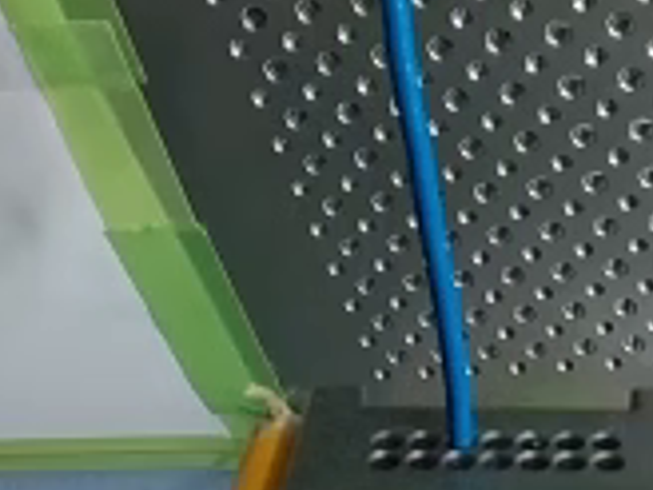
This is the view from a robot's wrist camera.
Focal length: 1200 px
Distance of pixel x=611, y=41 from the lens? Answer in a sentence. Answer: The depth is 37.4 centimetres.
Distance of pixel x=240, y=364 from the lens? Answer in a sentence. Answer: The depth is 53.0 centimetres.
Distance of pixel x=571, y=237 from the lens? Answer in a sentence. Answer: The depth is 43.0 centimetres.
Distance of pixel x=439, y=81 from the lens? Answer in a sentence. Answer: The depth is 40.2 centimetres.
Distance of pixel x=539, y=129 from the lens? Answer in a sentence. Answer: The depth is 40.4 centimetres.
Distance of pixel x=511, y=13 from the lens? Answer in a sentence. Answer: The depth is 37.8 centimetres.
